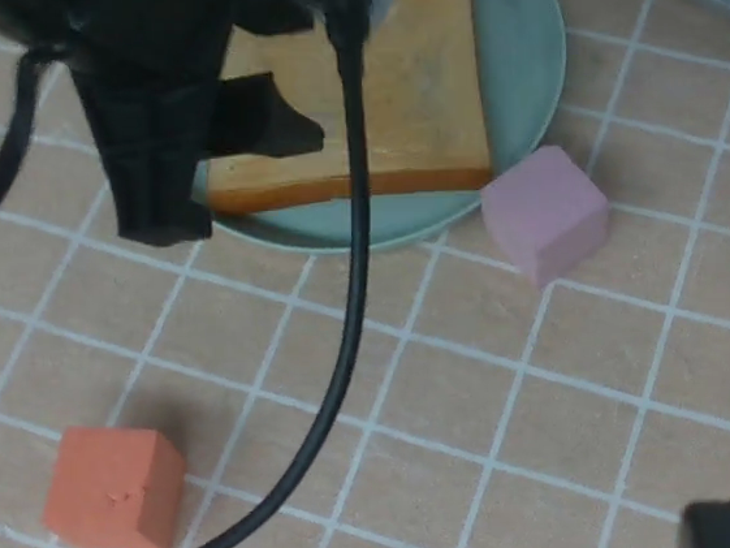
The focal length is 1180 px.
The distance from the camera to the orange-red cube at x=113, y=493 comes out to 0.416 m.
The camera is separated from the surface at x=99, y=546 by 0.427 m.
For the surface at x=407, y=408 versus the surface at x=190, y=137, the deeper object is the surface at x=407, y=408.
The z-distance from the camera to the surface at x=279, y=225 is 0.494 m.
In camera coordinates, the surface at x=423, y=328 has a depth of 0.466 m.
The distance from the camera to the surface at x=669, y=406 is 0.435 m.
The distance from the camera to the surface at x=26, y=458 is 0.468 m.
